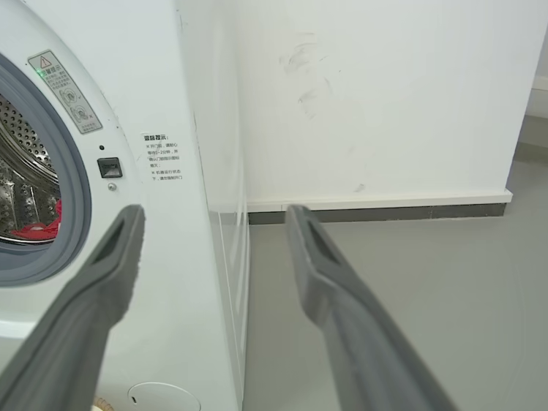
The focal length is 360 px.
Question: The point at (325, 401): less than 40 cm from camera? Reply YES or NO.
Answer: NO

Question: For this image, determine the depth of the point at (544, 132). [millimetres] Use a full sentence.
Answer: The range from the camera to the point at (544, 132) is 1422 mm.

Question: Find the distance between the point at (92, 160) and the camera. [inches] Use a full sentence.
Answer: The point at (92, 160) sits 13.6 in from the camera.

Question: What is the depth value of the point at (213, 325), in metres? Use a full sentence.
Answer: The camera is separated from the point at (213, 325) by 0.449 m.

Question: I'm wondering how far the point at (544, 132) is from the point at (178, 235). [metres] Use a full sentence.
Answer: The vector from the point at (178, 235) to the point at (544, 132) has a length of 1.513 m.

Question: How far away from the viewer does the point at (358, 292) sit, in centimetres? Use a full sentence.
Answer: In this image, the depth of the point at (358, 292) is roughly 8.7 cm.

